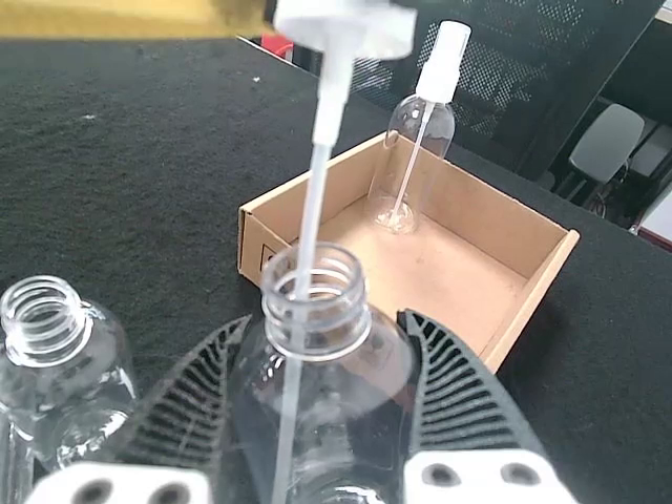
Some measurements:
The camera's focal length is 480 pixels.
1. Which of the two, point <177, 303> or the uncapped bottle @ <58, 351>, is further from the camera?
point <177, 303>
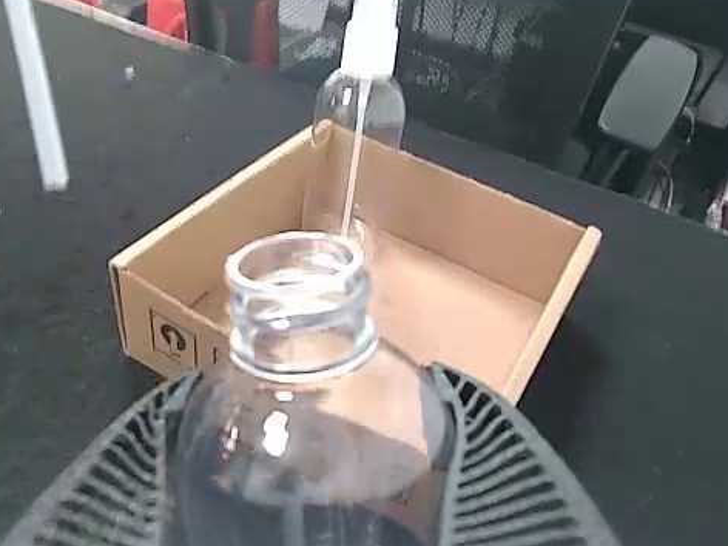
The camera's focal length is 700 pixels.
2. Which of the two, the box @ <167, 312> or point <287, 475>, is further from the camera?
box @ <167, 312>
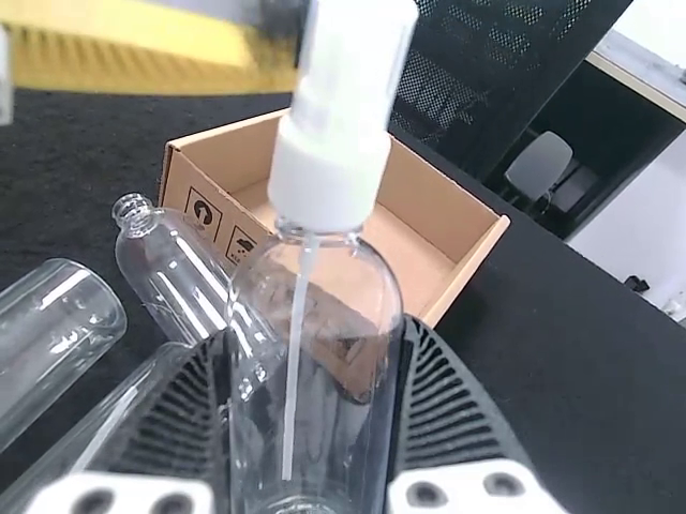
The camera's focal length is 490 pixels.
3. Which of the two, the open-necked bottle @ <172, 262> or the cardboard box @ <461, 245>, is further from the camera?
cardboard box
